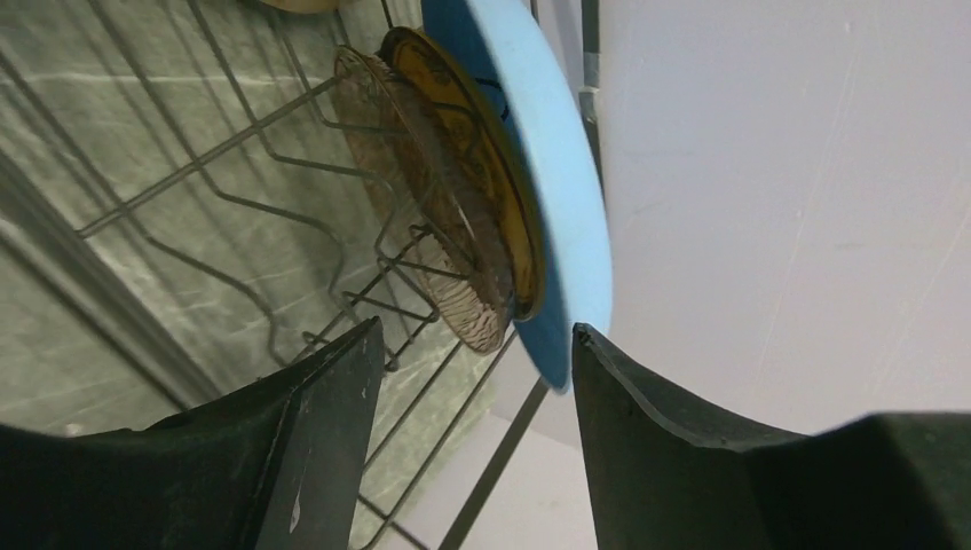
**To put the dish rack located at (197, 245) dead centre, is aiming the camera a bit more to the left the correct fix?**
Yes.

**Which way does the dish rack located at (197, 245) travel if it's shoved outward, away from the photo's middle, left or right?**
Left.

